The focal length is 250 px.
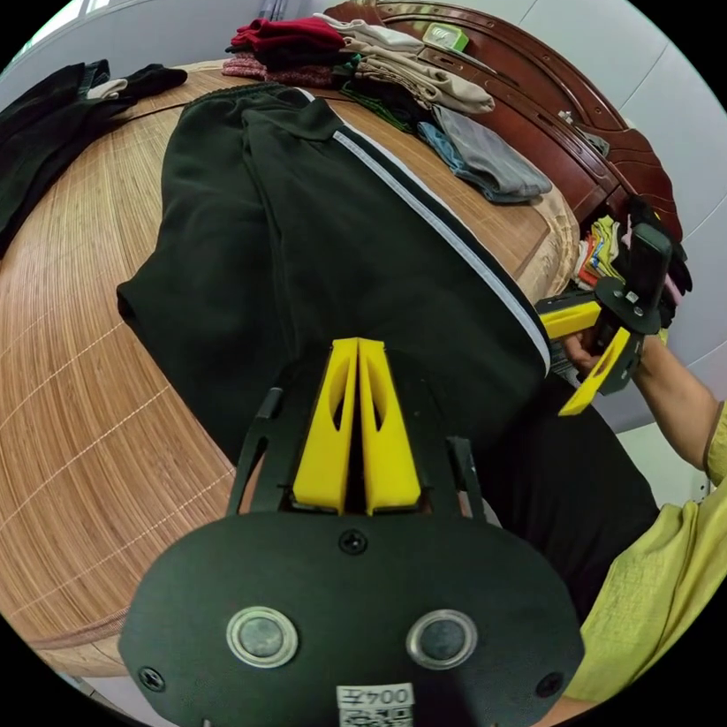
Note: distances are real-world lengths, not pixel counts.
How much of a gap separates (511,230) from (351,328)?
21.21 inches

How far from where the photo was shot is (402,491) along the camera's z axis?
0.065m

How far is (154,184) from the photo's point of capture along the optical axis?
0.210 m

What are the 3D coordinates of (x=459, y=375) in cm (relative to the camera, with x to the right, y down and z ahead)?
(8.3, 1.1, 20.8)

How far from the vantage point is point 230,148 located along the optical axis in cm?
23.1

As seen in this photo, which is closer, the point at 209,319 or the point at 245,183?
the point at 209,319

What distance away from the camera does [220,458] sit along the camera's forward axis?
15.2 cm

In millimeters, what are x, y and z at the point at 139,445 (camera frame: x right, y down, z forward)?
(-164, 64, 133)

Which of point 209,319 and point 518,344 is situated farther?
point 518,344

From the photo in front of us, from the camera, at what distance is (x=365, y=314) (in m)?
0.199

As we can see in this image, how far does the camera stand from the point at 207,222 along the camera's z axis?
0.175 meters

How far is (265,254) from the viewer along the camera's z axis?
0.188 metres

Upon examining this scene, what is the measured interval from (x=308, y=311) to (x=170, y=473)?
0.158 metres

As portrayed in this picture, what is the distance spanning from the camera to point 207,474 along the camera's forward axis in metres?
0.145

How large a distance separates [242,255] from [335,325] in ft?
0.321

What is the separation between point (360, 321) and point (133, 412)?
7.69 inches

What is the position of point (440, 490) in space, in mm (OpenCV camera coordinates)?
(22, 36, 65)

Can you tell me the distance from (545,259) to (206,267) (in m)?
0.693

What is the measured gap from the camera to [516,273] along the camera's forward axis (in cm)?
39.2

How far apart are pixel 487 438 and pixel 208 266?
0.273m
